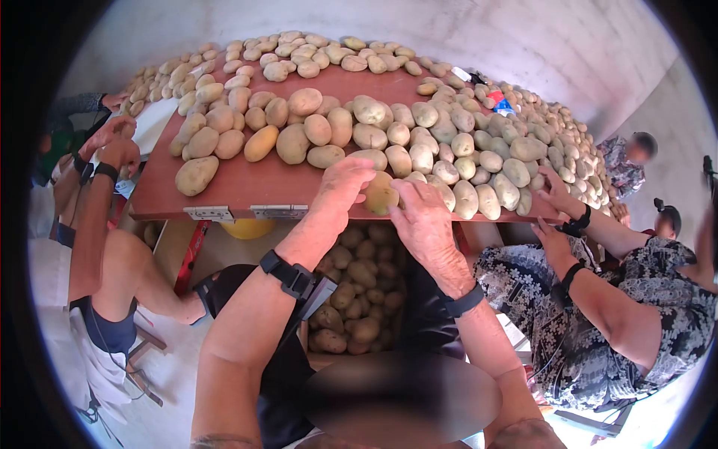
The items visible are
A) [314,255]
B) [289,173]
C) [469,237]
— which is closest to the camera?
[314,255]

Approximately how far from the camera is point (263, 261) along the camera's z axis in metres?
0.226

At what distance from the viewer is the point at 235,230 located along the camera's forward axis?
1.845 feet

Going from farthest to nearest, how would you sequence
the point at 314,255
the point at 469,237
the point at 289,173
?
the point at 469,237 > the point at 289,173 > the point at 314,255

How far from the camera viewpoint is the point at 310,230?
0.241 m

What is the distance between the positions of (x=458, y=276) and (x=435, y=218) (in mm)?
83

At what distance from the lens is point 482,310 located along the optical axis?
0.278 m

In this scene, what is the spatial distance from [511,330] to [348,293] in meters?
0.766

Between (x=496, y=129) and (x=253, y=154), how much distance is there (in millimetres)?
559

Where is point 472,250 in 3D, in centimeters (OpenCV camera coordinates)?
(33.1, 6.8, 77.0)

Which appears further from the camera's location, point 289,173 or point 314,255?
point 289,173

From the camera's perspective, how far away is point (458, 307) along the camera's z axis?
282 mm

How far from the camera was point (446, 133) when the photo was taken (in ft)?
1.607

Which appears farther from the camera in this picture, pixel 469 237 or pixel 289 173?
pixel 469 237

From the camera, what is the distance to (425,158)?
0.441 metres

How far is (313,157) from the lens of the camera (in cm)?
39.5

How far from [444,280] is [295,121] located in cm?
39.7

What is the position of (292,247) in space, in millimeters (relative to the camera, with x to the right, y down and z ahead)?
(-93, 17, 235)

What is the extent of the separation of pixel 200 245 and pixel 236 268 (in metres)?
0.540

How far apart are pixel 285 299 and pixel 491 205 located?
0.427 meters

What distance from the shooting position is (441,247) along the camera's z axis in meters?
0.287

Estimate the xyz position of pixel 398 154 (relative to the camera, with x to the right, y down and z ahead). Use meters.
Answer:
(0.038, -0.151, 0.432)
